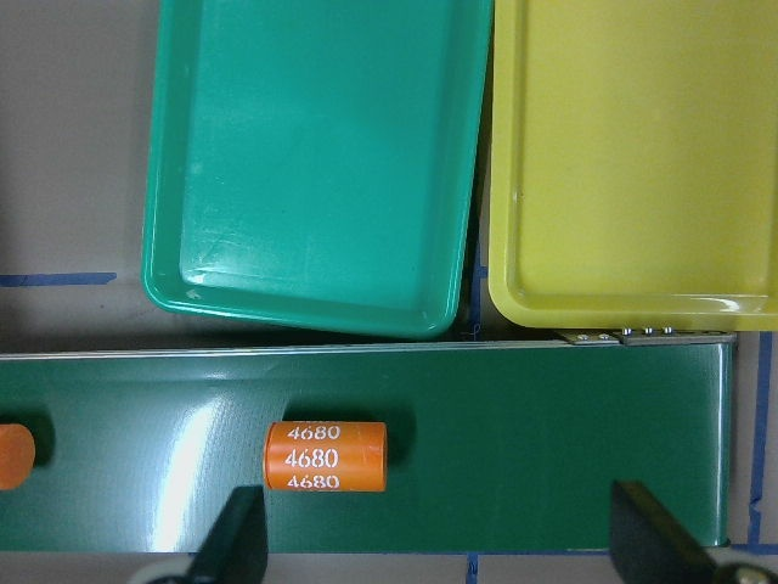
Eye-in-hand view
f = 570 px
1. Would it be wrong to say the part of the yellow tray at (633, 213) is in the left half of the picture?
yes
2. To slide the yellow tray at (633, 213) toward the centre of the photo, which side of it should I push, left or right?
right
